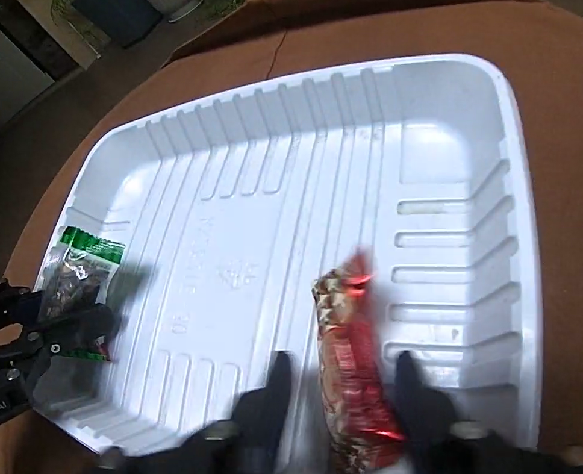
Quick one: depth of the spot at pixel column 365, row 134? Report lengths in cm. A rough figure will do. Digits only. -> 18
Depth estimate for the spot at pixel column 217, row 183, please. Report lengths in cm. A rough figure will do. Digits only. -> 21
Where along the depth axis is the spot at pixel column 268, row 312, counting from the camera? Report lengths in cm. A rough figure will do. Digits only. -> 16
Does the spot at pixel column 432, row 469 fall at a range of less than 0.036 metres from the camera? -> no
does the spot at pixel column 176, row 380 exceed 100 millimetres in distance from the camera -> yes
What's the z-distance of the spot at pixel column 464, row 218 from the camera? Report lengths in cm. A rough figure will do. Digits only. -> 14
